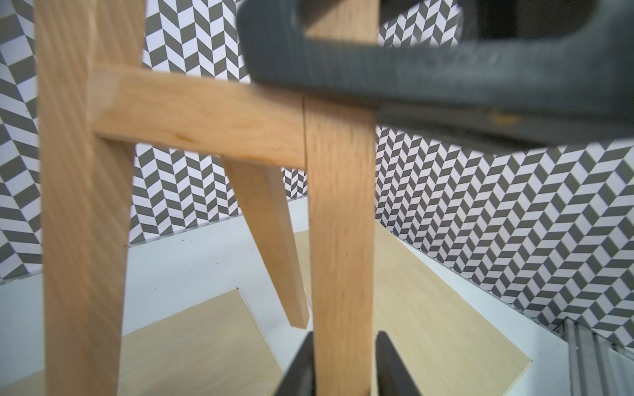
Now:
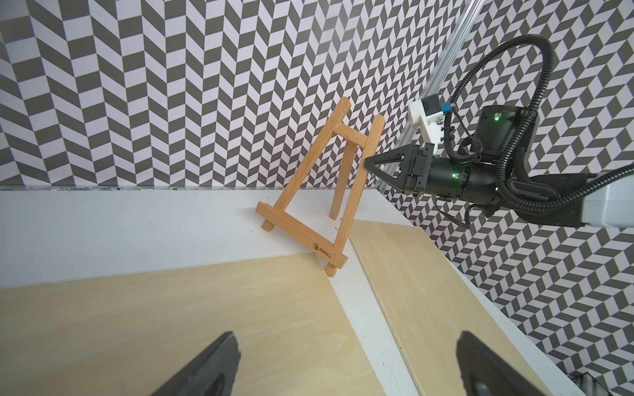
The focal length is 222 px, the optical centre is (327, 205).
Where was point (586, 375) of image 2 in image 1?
[566, 320]
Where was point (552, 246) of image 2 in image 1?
[498, 197]
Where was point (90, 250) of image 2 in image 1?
out of view
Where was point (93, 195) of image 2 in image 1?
out of view
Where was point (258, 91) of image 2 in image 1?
hidden
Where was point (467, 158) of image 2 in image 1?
moved
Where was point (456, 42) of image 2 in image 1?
hidden
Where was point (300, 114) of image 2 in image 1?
hidden
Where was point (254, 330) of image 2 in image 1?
out of view
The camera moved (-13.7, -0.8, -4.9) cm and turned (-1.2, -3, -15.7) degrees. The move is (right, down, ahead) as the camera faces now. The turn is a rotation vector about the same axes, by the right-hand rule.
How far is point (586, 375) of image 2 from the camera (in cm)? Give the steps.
In image 1: (566, 320)
Lens distortion: small, but non-square pixels can throw off triangulation
Depth ≈ 49.4 cm
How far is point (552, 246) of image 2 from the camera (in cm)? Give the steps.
In image 1: (498, 197)
Lens distortion: small
With the camera's turn undone = (498, 197) rotated by (1.2, 3, 15.7) degrees = (513, 242)
Parallax in x = 513 - 552 = -39 px
Pixels from centre = 513 - 327 = 186 px
Depth = (focal length · move right - pixels from centre · move ahead) / parallax = (222 · (-13.7) - 186 · (-4.9)) / (-39) = (-3041.4 - (-911.4)) / (-39) = -2130 / (-39) = 54.6 cm
